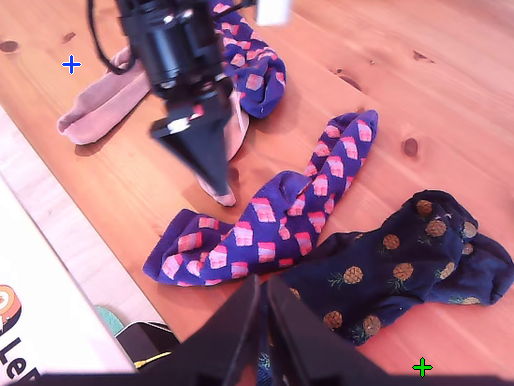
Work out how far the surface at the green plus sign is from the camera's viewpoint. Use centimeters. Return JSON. {"answer_cm": 33.0}
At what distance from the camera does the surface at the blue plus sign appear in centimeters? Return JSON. {"answer_cm": 55.5}
